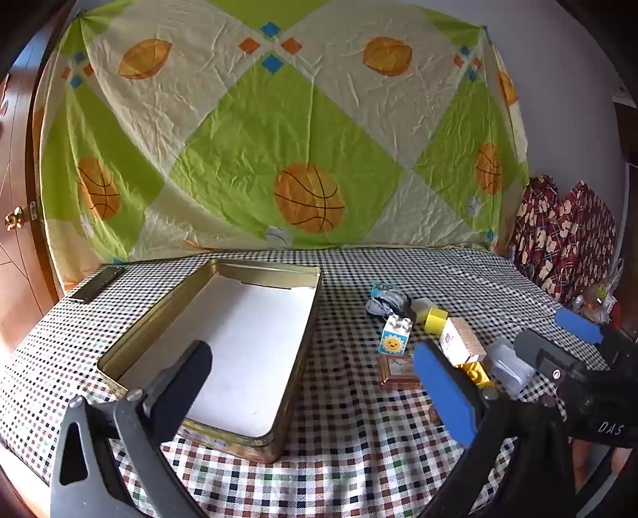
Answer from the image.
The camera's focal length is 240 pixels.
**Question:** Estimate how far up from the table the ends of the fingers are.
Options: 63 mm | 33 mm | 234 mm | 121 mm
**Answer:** 121 mm

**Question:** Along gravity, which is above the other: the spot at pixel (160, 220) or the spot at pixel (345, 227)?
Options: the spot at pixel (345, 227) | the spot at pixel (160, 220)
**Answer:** the spot at pixel (160, 220)

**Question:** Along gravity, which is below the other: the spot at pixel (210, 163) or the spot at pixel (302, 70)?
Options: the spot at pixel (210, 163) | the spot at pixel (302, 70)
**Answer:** the spot at pixel (210, 163)

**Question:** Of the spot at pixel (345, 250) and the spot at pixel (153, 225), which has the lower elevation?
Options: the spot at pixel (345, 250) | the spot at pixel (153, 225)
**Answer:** the spot at pixel (345, 250)

